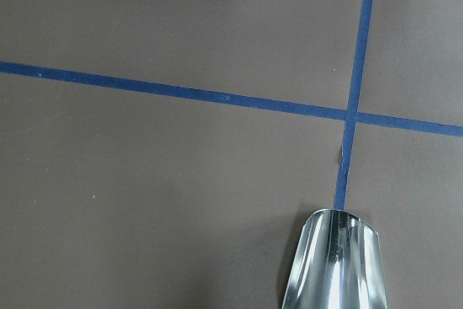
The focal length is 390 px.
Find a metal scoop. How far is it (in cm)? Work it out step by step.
Position in the image: (334, 292)
Edge pixels: (291, 271), (382, 271)
Size in pixels = 382 - 291 = 91 px
Actual size: about 8.4 cm
Depth = focal length * actual size / size in pixels = 390 * 8.4 / 91 = 36.0 cm
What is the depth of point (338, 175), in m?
0.37
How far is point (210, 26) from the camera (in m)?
0.36
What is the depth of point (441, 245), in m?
0.38
